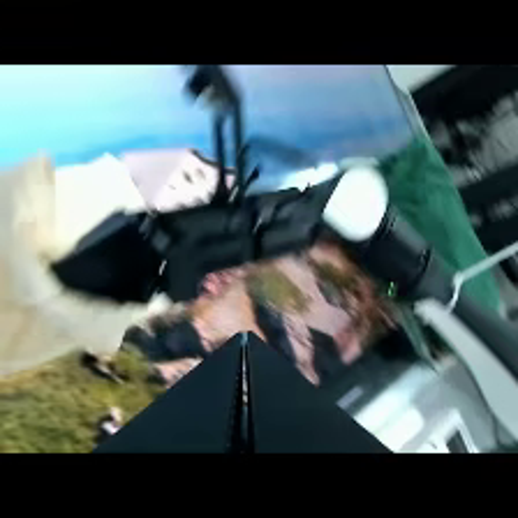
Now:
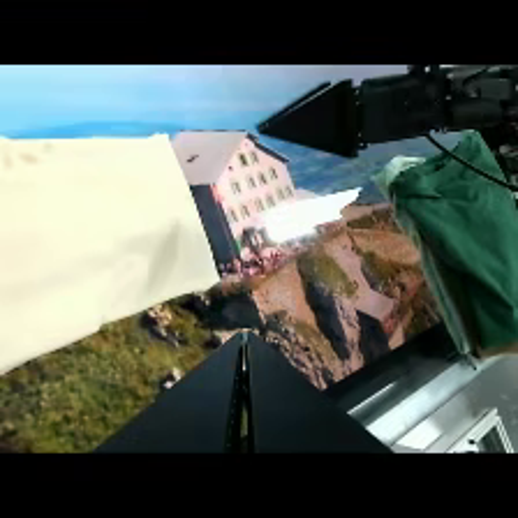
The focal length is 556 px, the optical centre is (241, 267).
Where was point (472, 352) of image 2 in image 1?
[430, 354]
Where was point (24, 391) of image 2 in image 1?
out of view
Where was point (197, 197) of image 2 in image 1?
hidden
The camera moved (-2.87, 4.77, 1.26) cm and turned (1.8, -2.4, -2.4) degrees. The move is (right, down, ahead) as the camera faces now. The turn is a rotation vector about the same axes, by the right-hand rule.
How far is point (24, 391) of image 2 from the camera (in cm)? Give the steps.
Match in image 1: out of view, so can't triangulate
Depth ≈ 49.6 cm
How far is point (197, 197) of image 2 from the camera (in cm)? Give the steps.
Match in image 1: hidden, so can't triangulate
Depth ≈ 67.8 cm
